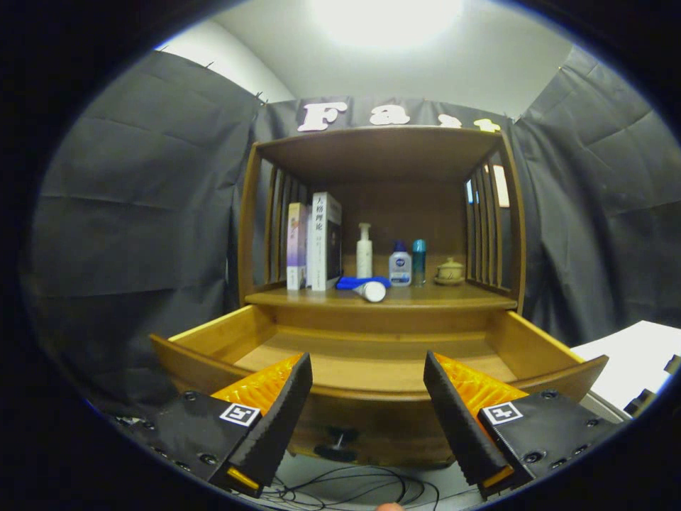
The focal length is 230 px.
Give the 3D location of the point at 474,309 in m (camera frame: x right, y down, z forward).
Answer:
(0.221, 0.104, 0.333)

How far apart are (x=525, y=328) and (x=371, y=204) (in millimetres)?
616

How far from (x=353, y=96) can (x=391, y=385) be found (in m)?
1.65

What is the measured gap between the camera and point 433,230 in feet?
2.28

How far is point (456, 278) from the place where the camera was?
56.9cm

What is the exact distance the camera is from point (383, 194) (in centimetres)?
74.1

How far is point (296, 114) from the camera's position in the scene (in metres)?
1.16

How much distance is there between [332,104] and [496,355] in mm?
1564

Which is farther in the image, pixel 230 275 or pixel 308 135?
pixel 230 275

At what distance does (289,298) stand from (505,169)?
1.723 feet

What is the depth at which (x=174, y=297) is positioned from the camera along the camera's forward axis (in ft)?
2.42

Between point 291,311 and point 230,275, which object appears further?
point 230,275

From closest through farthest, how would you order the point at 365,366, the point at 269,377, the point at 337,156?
the point at 269,377 < the point at 365,366 < the point at 337,156

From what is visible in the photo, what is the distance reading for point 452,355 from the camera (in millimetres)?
361

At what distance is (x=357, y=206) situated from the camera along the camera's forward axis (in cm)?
75.7

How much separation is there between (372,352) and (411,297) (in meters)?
0.15

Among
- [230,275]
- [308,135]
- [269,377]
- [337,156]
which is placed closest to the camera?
[269,377]

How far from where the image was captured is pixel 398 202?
0.73 m

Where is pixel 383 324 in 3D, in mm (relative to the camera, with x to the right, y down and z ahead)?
(88, 167, 464)

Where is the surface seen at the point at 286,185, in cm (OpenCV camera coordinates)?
(-15.8, -22.7, 62.4)

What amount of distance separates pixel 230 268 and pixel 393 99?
1.43 metres

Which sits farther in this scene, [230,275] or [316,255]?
[230,275]

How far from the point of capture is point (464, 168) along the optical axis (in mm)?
540
